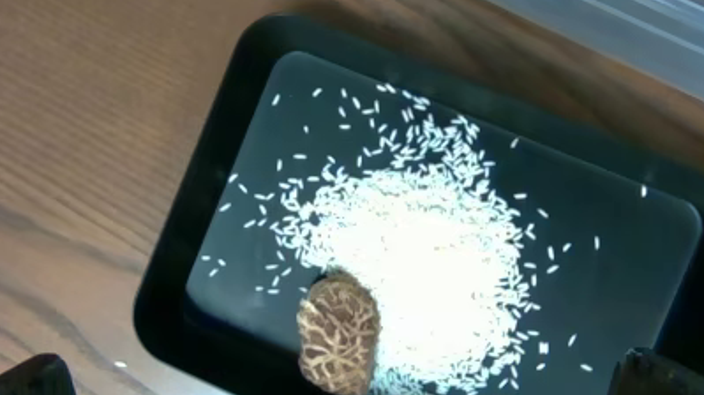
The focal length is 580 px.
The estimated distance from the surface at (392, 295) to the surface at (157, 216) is 142 millimeters.
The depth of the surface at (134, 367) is 332 millimeters.
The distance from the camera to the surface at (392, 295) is 315 millimeters.
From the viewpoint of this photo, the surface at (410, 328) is 315 millimeters away.
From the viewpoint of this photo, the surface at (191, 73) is 328 millimeters away.
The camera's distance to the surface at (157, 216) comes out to 330 millimeters.
